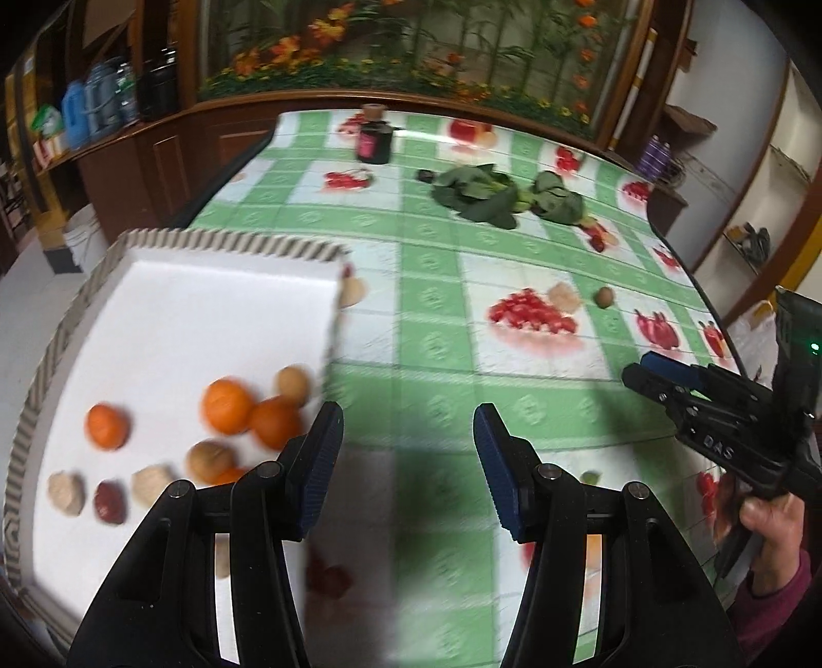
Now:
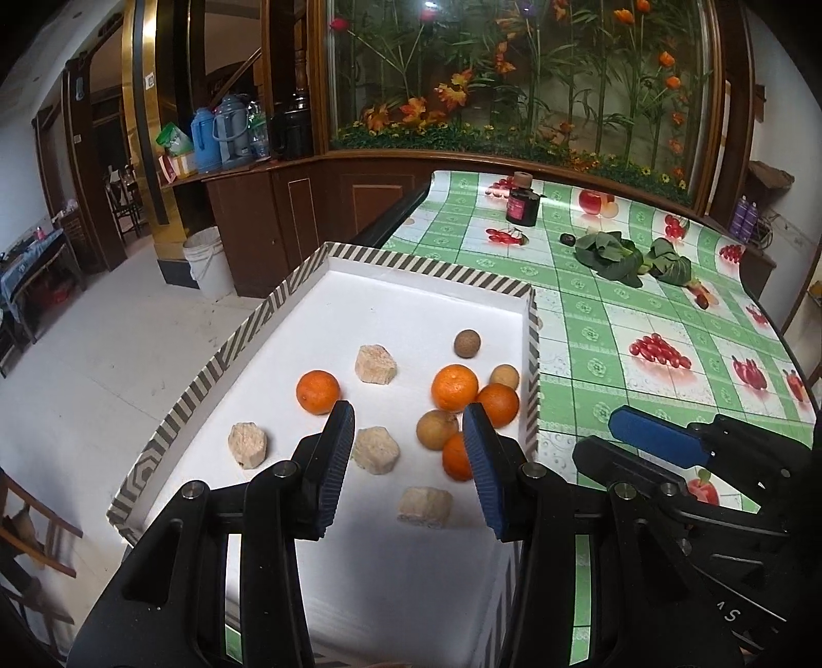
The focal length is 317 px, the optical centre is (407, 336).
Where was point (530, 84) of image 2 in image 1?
[419, 15]
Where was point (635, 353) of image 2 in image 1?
[495, 319]
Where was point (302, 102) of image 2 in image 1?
[172, 56]
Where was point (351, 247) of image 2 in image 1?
[145, 233]
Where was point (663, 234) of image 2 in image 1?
[553, 167]
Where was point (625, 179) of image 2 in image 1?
[519, 111]
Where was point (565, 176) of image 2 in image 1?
[451, 108]
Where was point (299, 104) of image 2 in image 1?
[169, 59]
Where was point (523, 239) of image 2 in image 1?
[368, 180]
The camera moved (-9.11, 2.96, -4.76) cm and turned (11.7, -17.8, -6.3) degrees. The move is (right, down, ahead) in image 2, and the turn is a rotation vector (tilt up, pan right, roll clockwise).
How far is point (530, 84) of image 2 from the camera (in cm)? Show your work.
In image 1: (419, 15)
Lens distortion: too large to triangulate
Estimated depth: about 91.8 cm
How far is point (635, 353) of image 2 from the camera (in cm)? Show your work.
In image 1: (495, 319)
Lens distortion: too large to triangulate
Estimated depth: about 27.1 cm
